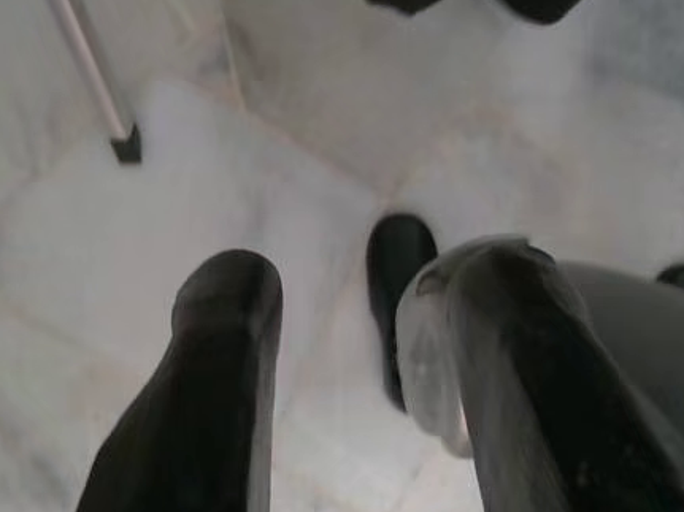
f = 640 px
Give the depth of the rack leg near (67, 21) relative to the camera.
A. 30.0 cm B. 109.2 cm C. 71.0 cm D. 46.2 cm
D
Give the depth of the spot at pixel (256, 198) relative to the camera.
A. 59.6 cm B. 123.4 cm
A
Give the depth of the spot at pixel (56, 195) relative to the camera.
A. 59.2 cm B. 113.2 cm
A
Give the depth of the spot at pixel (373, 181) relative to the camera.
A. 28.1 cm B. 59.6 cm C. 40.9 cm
B
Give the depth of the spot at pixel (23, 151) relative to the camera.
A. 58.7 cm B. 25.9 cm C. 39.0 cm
A
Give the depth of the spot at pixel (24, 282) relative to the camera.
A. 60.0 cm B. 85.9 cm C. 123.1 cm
A
